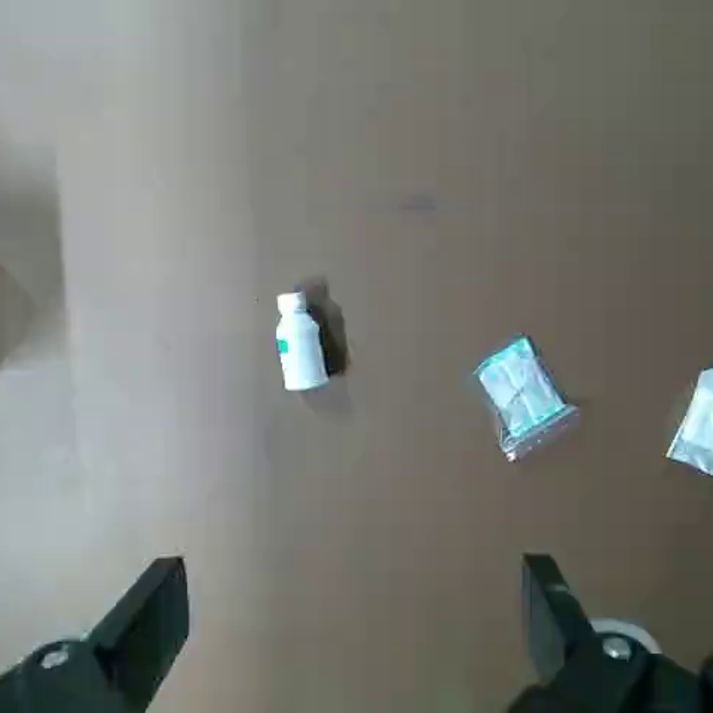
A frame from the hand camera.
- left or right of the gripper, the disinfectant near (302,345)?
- Left.
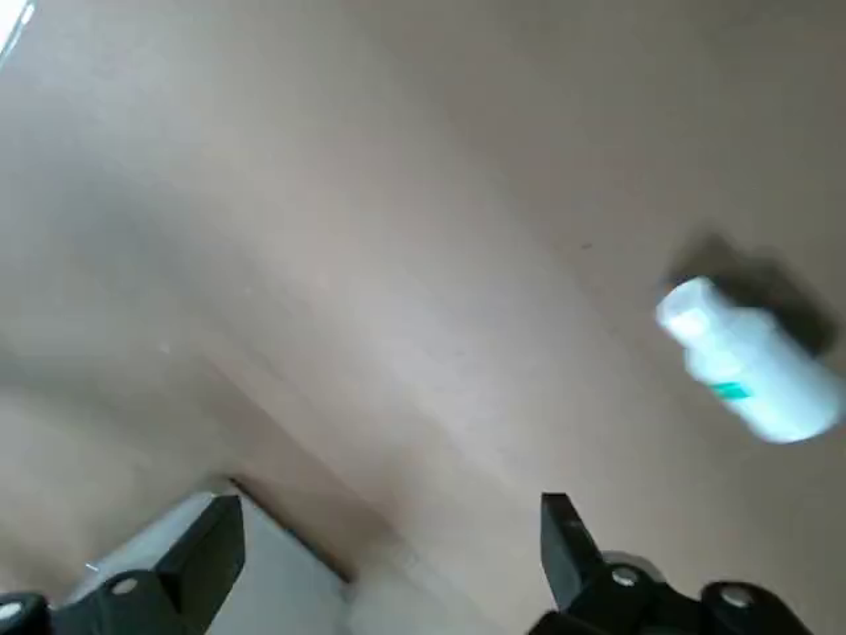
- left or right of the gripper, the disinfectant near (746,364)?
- Right.
